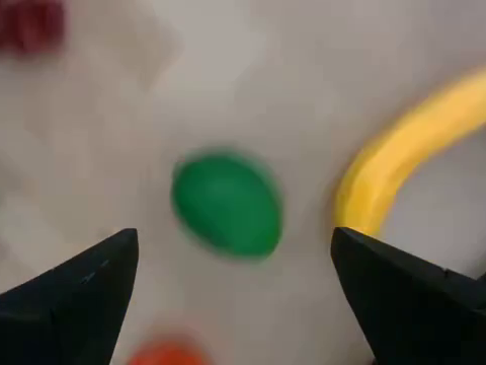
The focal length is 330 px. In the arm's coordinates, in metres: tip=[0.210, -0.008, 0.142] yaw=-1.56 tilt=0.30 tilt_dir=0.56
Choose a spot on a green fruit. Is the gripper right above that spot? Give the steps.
Green fruit: at (225, 196)
Where the gripper would land: (243, 200)
Gap right in the picture: about -0.011 m
Gap up in the picture: about 0.002 m
Picture right, in the arm's axes = (cos(yaw), sin(yaw)) = (cos(-1.56), sin(-1.56)) = (0.011, -1.000)
Picture up, in the arm's axes = (-sin(yaw), cos(yaw)) = (1.000, 0.011)
Move = gap right * picture right + gap up * picture up = -0.011 * (0.011, -1.000) + 0.002 * (1.000, 0.011) = (0.002, 0.011) m
Goal = tip + move = (0.210, -0.008) + (0.002, 0.011) = (0.212, 0.003) m
Distance to move = sqrt(0.002^2 + 0.011^2) = 0.011 m
Lined up (within 0.02 m)? 0.011 < 0.02, so yes
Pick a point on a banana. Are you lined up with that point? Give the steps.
Banana: at (479, 99)
Where the gripper would land: (243, 200)
Gap right in the picture: about 0.141 m
Gap up in the picture: about 0.061 m
Picture right, in the arm's axes = (cos(yaw), sin(yaw)) = (cos(-1.56), sin(-1.56)) = (0.011, -1.000)
Picture up, in the arm's axes = (-sin(yaw), cos(yaw)) = (1.000, 0.011)
Move = gap right * picture right + gap up * picture up = 0.141 * (0.011, -1.000) + 0.061 * (1.000, 0.011) = (0.063, -0.140) m
Goal = tip + move = (0.210, -0.008) + (0.063, -0.140) = (0.273, -0.148) m
Distance to move = sqrt(0.063^2 + (-0.140)^2) = 0.154 m
Lined up (within 0.02 m)? 0.154 >= 0.02, so no
